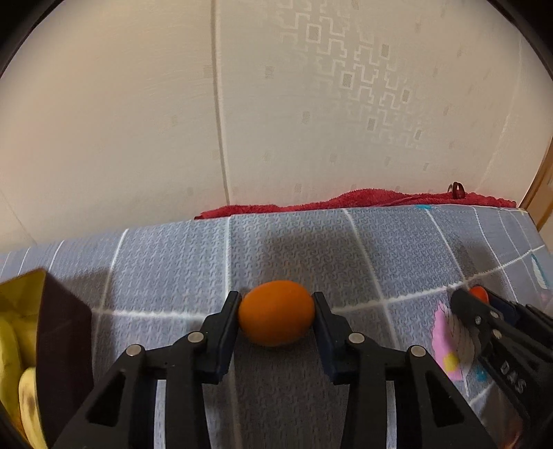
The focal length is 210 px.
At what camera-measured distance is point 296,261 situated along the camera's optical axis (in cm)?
15.4

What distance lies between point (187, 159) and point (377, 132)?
7.07 inches

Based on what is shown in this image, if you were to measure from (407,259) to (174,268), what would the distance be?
18.8cm

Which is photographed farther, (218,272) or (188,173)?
(188,173)

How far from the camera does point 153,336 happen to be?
11.1 cm

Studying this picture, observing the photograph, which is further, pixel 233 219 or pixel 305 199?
pixel 305 199

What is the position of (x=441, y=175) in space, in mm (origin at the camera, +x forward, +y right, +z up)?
(208, 221, 88)

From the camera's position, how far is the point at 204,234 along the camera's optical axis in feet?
0.542

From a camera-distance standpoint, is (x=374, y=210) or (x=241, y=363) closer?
(x=241, y=363)

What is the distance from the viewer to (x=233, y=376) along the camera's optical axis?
3.97 inches

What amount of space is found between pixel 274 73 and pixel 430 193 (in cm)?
24.9

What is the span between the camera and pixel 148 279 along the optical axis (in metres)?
0.137

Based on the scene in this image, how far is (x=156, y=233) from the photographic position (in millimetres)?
165

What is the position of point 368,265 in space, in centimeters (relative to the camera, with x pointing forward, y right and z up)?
(15.2, 7.3, -1.9)

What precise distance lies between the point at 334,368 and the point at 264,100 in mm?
176

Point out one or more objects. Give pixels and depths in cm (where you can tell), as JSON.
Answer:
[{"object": "pale wall", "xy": [138, 121], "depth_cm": 12.9}, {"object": "grey-blue patterned mat", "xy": [166, 276], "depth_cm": 14.0}, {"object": "red towel", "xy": [363, 200], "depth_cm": 21.0}, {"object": "orange", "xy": [276, 312], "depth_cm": 9.6}, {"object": "dark box", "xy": [64, 345]}, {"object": "red fruit", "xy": [479, 292]}]

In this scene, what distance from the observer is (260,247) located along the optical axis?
16.0 centimetres

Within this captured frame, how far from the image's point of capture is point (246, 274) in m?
0.144
